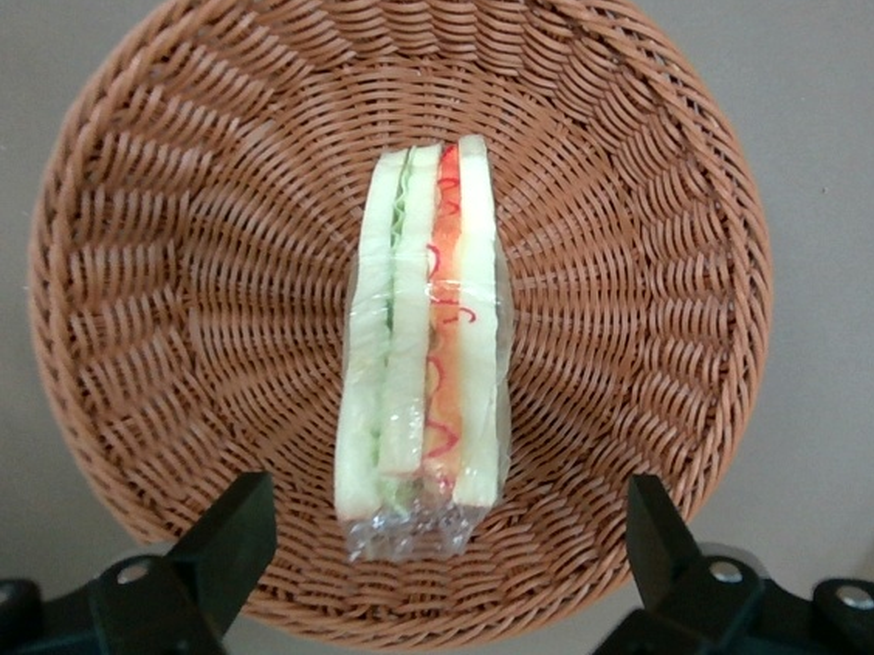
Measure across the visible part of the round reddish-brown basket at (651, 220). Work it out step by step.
Actual size ≈ 28.9 cm
Opposite edges: (95, 74), (709, 494)
Size in pixels = √((709 - 95)² + (494 - 74)²) = 744 px
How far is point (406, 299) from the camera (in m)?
0.197
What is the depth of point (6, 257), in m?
0.281
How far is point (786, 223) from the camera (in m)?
0.292
